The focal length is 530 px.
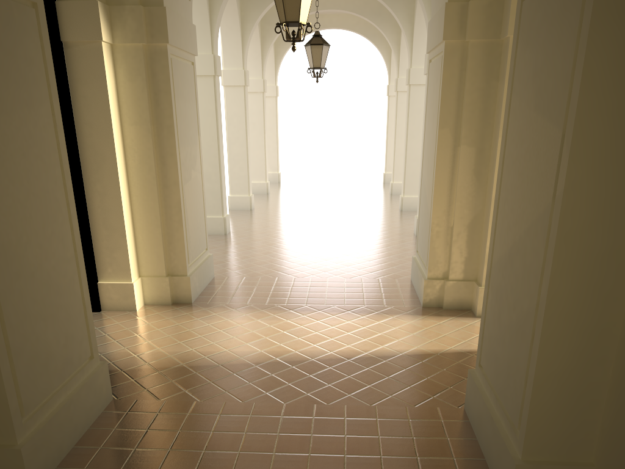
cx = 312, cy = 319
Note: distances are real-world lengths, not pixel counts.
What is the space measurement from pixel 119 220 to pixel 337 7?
1445 cm

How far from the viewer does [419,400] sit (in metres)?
5.35

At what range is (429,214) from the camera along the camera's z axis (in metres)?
7.82

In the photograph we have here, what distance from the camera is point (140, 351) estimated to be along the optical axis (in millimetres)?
6511

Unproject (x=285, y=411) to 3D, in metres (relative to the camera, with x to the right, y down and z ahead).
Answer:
(-0.26, 0.89, 5.15)

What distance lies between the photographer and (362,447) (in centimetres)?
458

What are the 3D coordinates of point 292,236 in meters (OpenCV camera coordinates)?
(-0.48, -2.00, 12.88)

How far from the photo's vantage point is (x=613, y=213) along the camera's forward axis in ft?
10.2

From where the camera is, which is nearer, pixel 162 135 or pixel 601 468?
pixel 601 468

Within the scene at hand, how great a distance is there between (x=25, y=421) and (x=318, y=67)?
8.49m

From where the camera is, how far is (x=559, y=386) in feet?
11.5

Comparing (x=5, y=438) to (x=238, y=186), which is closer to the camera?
(x=5, y=438)

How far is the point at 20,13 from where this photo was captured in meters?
3.84

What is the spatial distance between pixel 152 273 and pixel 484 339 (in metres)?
5.21

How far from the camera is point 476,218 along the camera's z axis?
747 centimetres

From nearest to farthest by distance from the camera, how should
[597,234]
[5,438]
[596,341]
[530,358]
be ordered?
[597,234] < [596,341] < [530,358] < [5,438]

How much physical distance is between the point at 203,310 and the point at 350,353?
8.49ft

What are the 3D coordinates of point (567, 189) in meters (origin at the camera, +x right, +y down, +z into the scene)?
(1.46, -0.75, 3.06)

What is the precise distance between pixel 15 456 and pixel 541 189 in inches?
160

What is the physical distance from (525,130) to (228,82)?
13552mm

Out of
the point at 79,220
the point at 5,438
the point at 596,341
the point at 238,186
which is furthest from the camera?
the point at 238,186

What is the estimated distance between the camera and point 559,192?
3.12m

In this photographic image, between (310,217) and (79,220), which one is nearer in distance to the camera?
(79,220)
